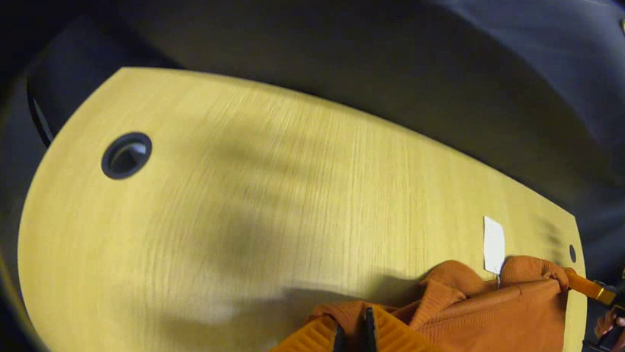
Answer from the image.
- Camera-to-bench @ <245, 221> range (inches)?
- around 8.6 inches
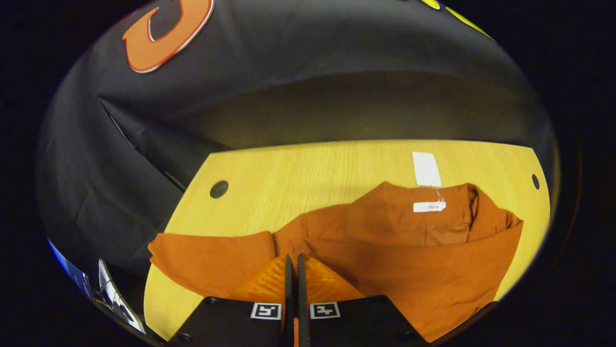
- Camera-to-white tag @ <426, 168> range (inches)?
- around 11.0 inches
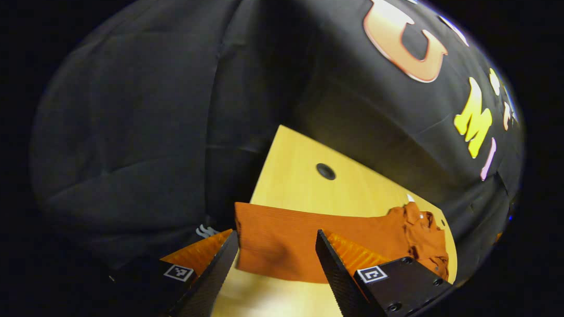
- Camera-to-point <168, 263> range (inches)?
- around 2.3 inches
